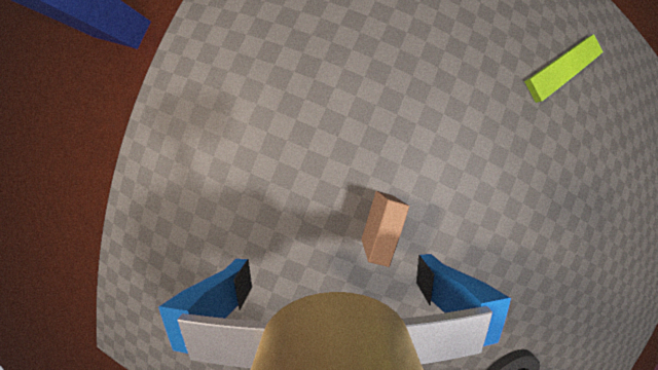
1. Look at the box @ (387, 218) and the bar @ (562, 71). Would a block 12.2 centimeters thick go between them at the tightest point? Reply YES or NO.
YES.
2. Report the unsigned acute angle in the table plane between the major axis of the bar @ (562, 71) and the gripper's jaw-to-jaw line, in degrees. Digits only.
31
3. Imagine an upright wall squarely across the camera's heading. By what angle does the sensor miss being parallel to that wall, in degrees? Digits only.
85
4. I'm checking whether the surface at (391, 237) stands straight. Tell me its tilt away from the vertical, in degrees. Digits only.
90
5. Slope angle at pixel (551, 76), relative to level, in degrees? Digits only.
0
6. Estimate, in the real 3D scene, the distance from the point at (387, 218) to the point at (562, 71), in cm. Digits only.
27.0
